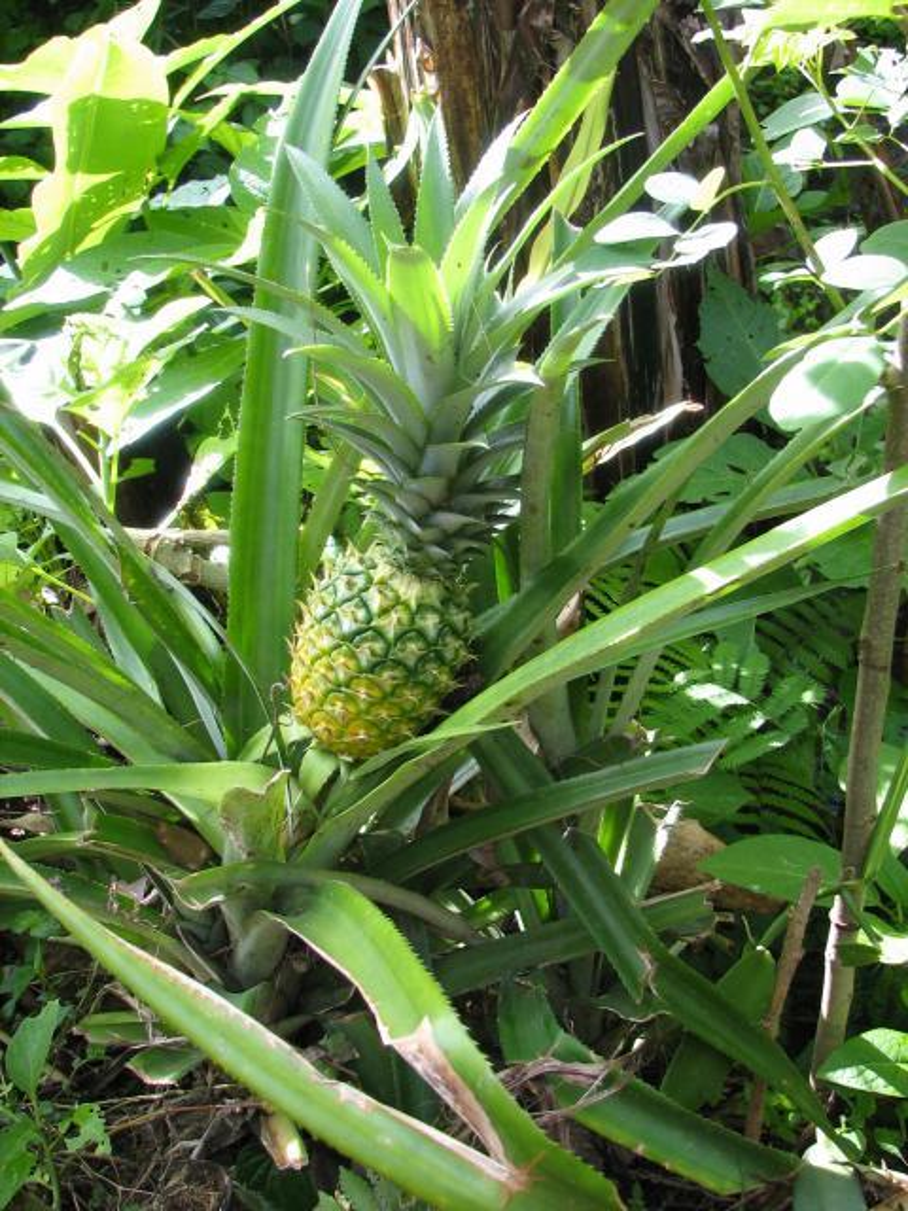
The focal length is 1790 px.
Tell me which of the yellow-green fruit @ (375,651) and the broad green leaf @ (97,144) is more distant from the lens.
broad green leaf
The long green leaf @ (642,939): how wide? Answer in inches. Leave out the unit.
1.3
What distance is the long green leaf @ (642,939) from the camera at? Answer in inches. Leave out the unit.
44.4
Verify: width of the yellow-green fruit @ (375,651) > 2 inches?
Yes.
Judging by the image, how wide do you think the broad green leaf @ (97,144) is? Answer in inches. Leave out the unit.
3.6
